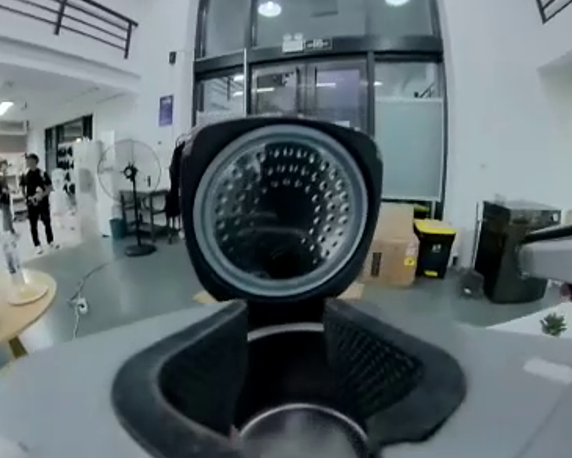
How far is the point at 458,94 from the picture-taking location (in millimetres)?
1939

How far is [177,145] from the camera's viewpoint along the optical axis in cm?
295.4

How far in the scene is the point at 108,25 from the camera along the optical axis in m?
2.286

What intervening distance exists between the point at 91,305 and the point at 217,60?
3354mm

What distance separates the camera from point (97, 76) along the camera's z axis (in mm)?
2327

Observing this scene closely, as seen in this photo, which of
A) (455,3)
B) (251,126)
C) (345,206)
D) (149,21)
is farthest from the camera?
(149,21)

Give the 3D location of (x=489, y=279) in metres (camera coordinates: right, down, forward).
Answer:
(1.810, 0.525, 1.768)

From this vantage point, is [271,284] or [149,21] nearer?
[271,284]

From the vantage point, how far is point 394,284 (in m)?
2.159

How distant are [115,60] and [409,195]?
177.07 inches

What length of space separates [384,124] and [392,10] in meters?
1.546

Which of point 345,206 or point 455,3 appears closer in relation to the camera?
point 345,206

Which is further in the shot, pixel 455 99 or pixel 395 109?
pixel 395 109

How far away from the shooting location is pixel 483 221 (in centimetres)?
191.1

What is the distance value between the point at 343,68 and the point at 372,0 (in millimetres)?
1062

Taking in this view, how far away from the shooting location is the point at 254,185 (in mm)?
281

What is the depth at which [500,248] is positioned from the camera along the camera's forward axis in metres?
1.627

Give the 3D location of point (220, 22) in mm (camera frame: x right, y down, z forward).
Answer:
(-1027, -3122, 2715)

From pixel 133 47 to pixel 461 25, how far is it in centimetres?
475.5

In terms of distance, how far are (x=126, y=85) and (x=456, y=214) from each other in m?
4.872

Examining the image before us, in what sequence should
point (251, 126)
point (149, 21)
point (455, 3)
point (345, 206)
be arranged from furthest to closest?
point (149, 21), point (455, 3), point (345, 206), point (251, 126)

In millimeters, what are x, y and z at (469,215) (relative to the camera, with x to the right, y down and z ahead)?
(2035, -80, 2267)

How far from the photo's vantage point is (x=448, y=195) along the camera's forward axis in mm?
2392
